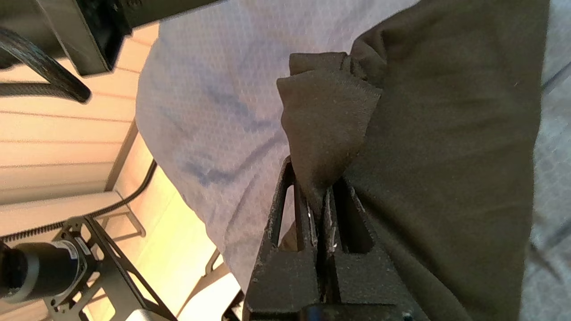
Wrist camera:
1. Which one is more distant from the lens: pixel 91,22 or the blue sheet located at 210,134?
blue sheet located at 210,134
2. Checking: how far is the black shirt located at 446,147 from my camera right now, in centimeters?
16.5
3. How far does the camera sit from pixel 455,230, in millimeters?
161
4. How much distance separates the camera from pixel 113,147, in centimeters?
136.8
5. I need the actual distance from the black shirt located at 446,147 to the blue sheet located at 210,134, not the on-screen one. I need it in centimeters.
22.4
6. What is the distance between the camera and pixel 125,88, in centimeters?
120.5
